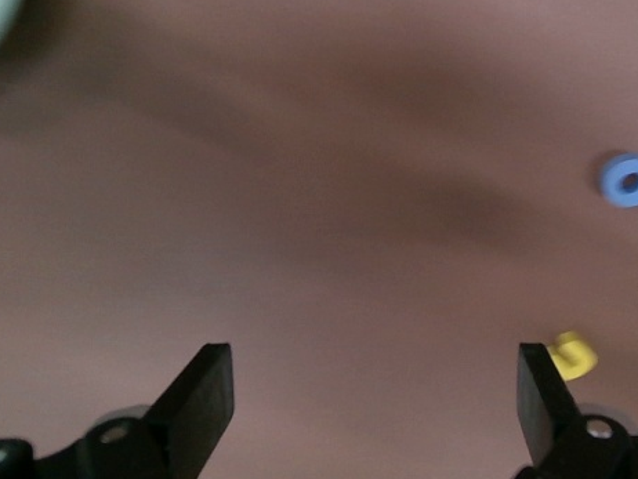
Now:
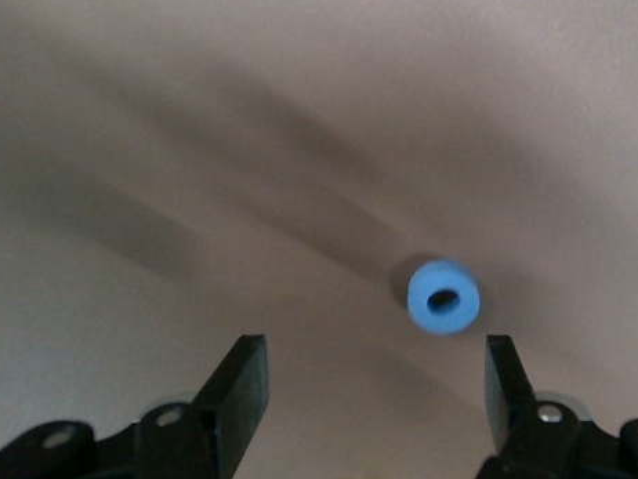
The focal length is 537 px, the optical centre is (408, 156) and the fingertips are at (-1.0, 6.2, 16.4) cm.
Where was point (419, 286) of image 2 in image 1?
[611, 171]
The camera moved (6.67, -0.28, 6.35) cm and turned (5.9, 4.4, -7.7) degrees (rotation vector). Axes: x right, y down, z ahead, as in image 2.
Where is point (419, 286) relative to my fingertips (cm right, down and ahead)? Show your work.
In image 1: (611, 171)
Lens distortion: small
With the camera's turn undone = (611, 171) rotated by (-5.9, -4.4, 7.7) degrees = (560, 250)
Parallax in x = 560 - 419 = 141 px
Pixels from centre = 560 - 408 = 152 px
Depth = (focal length * move right - pixels from centre * move ahead) / parallax = (537 * 6.67 - 152 * 6.35) / 141 = (3581.79 - 965.2) / 141 = 2616.59 / 141 = 18.6 cm
Right of the camera = (x - centre x) * depth / focal length = (419 - 408) * 18.6 / 537 = 0.4 cm
Down from the camera = (y - centre y) * depth / focal length = (286 - 156) * 18.6 / 537 = 4.5 cm
From the fingertips = (right, down, depth) - fingertips = (0.4, 4.5, 18.6) - (-1.0, 6.2, 16.4) = (1.4, -1.7, 2.2) cm
Between the fingers? no
